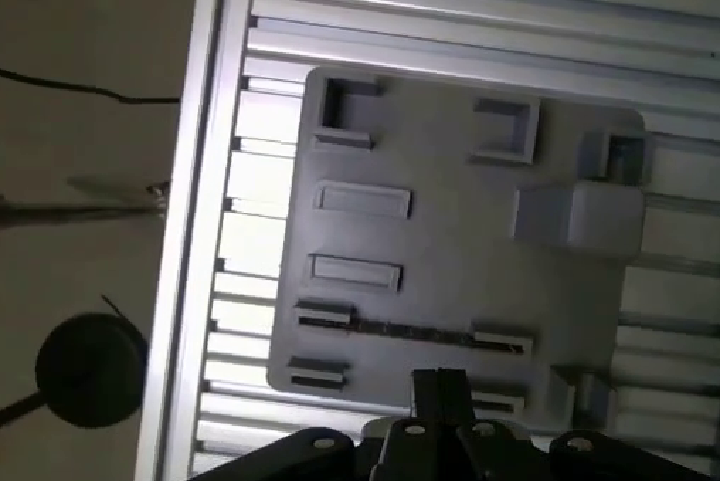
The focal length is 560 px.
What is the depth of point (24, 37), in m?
1.170
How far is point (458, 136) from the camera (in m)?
0.353
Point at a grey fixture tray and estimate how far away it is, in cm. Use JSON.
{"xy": [442, 213], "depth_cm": 35.3}
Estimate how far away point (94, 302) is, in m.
1.173
